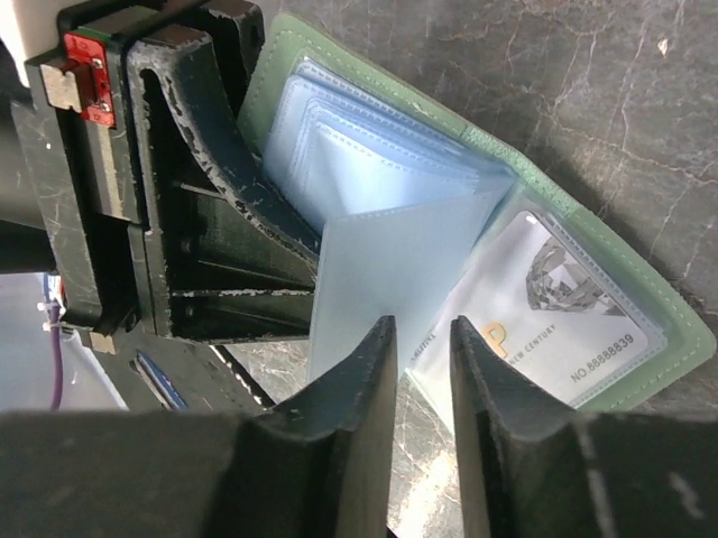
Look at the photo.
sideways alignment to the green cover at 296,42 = left by 3 centimetres
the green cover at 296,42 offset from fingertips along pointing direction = 5 centimetres
